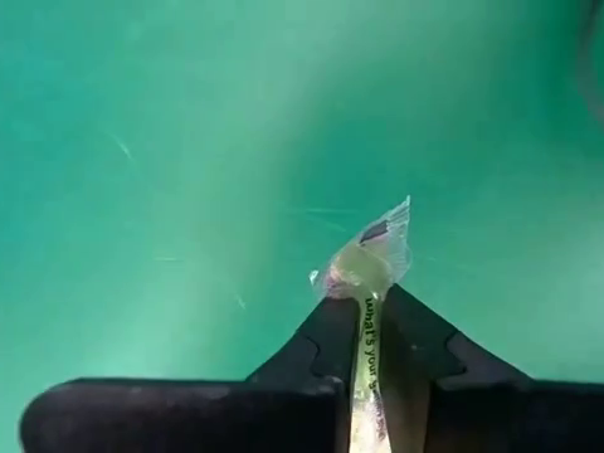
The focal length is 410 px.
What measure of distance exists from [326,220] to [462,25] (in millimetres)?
89

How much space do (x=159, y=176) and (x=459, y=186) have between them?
12.2 centimetres

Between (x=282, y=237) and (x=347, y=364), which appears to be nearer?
(x=347, y=364)

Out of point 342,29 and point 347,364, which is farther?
point 342,29

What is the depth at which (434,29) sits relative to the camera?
0.488ft

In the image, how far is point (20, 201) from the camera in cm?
17.1

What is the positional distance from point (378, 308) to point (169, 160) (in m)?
0.113

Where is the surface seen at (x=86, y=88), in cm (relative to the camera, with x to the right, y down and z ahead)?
(-8.4, -5.3, 15.9)

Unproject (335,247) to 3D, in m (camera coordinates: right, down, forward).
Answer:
(0.014, 0.009, 0.171)

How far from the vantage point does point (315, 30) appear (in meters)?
0.150

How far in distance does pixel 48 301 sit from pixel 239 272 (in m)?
0.088

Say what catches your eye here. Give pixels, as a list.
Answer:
- clear wrapper [361, 330]
- small clear-wrapped candy [363, 262]

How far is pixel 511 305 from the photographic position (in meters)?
0.175

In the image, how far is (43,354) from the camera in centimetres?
18.9

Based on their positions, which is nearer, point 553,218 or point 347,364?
point 347,364

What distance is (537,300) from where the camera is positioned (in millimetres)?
174

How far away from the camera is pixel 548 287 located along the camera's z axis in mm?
173

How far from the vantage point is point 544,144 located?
0.518 feet
